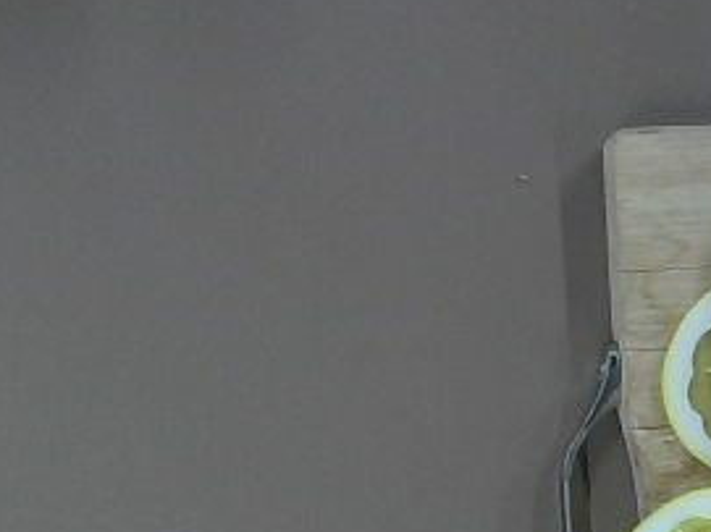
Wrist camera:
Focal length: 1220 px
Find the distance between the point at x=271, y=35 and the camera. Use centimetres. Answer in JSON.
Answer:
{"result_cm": 36.9}
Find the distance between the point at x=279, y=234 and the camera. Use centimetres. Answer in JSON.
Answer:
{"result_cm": 36.3}
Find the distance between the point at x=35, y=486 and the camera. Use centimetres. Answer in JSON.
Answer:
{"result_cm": 35.7}
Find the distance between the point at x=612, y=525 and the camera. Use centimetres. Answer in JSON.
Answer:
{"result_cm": 35.3}
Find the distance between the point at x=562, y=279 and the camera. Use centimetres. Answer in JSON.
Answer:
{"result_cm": 36.0}
